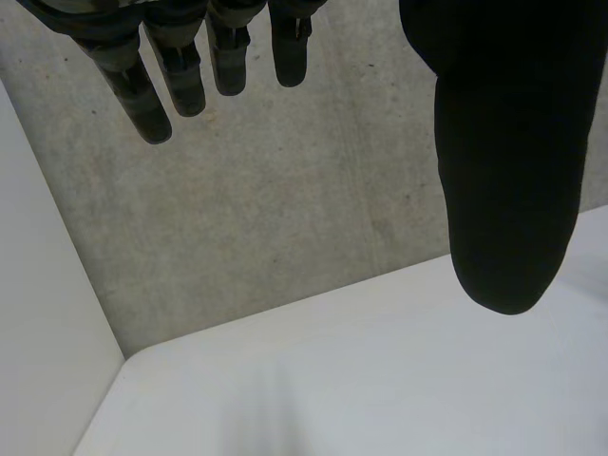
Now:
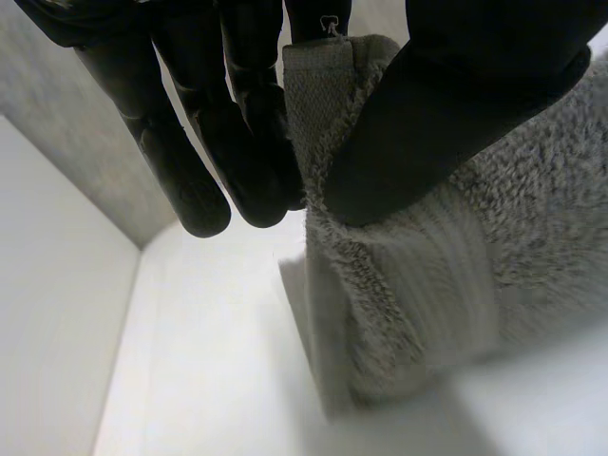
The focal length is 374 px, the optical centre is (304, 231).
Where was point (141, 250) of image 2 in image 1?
[125, 358]
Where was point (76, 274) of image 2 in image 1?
[53, 386]
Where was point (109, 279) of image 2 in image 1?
[81, 392]
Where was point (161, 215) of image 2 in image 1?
[155, 332]
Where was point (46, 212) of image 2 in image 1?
[54, 314]
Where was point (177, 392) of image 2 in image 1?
out of view
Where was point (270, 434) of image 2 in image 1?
out of view
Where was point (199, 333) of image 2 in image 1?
out of view
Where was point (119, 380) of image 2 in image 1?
out of view
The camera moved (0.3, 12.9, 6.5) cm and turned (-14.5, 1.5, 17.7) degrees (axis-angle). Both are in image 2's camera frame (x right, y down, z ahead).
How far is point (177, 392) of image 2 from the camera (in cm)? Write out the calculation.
Match in image 1: out of view, so can't triangulate
Depth ≈ 35.5 cm
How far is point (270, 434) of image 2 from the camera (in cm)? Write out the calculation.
Match in image 1: out of view, so can't triangulate
Depth ≈ 26.4 cm
